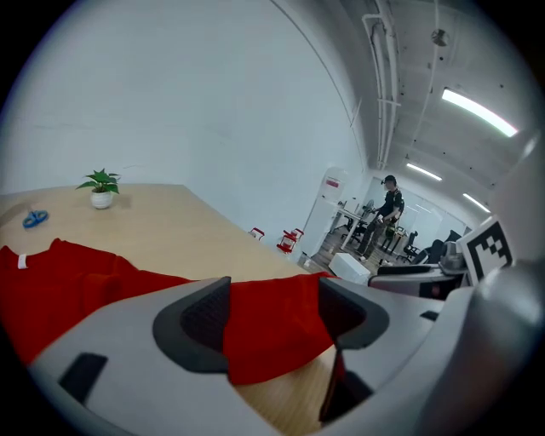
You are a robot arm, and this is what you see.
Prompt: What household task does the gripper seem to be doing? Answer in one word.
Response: Folding

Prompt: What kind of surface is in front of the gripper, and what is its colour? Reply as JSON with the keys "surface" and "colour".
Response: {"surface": "table", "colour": "light tan"}

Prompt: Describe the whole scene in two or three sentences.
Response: A gripper holds part of a red garment at a light wood-toned table, where a small potted plant and a blue object also sit. Behind the table is a plain white wall. To the right, a person in dark clothes and a cap stands in a bright room with office chairs and long ceiling lights.

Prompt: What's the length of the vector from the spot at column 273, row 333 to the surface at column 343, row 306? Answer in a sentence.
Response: Taking depth into account, the spot at column 273, row 333 and the surface at column 343, row 306 are 11.7 centimetres apart.

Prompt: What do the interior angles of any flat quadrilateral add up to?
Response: They add up to 360 degrees.

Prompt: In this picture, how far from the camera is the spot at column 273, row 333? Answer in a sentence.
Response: The spot at column 273, row 333 is at a depth of 12.2 centimetres.

